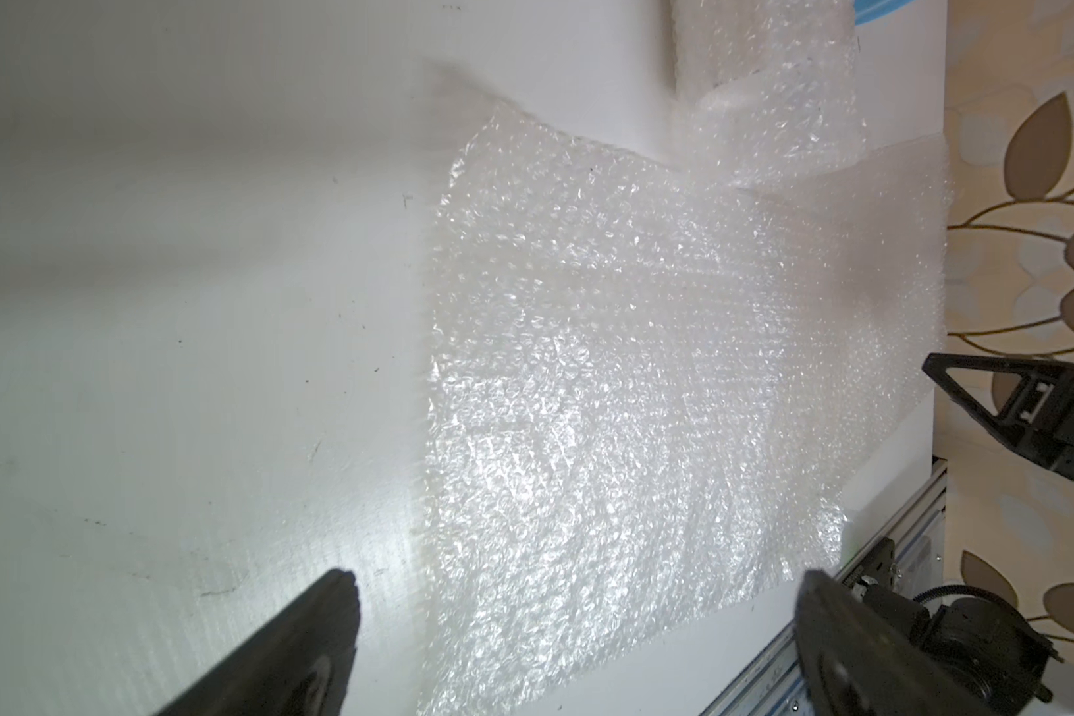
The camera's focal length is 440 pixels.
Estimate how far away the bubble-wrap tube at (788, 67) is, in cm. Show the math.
True size ~ 9.9 cm
Edges: (676, 71), (854, 65)
Apparent size = sqrt((854 - 676)**2 + (71 - 65)**2) = 178 px
Distance from the camera = focal length * true size / apparent size = 440 * 9.9 / 178 = 24.5 cm
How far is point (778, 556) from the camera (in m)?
0.400
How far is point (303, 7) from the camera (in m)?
0.170
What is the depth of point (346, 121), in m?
0.181
